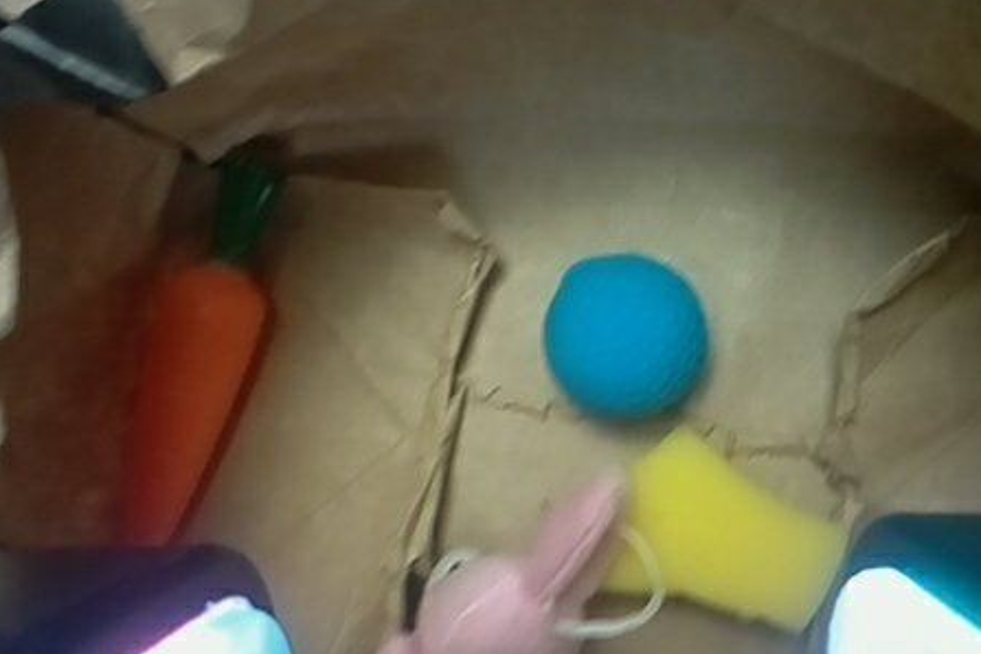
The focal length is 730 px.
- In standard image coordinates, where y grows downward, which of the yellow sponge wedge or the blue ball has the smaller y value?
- the blue ball
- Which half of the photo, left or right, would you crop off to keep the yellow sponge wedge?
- left
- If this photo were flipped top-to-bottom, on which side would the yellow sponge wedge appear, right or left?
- right
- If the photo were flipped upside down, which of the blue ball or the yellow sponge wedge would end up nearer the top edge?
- the yellow sponge wedge
